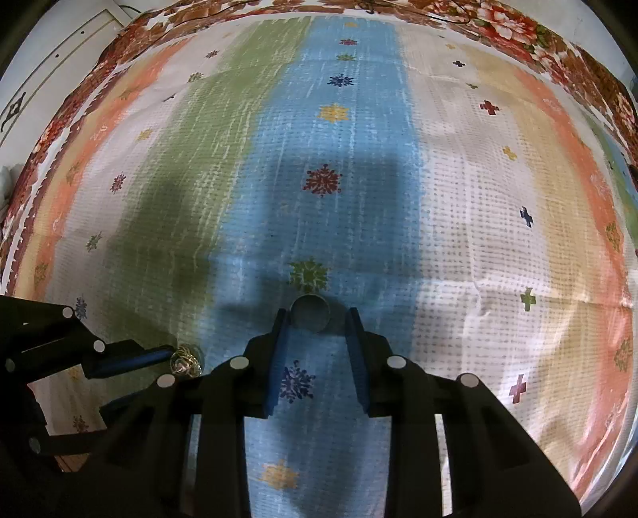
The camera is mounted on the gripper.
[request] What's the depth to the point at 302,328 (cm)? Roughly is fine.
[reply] About 12 centimeters.
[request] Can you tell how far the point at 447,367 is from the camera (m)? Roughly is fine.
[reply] The depth is 0.11 meters.
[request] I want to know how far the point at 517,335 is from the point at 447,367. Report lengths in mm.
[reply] Just about 54 millimeters.
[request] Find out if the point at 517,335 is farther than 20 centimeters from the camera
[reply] no
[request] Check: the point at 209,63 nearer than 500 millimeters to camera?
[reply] yes
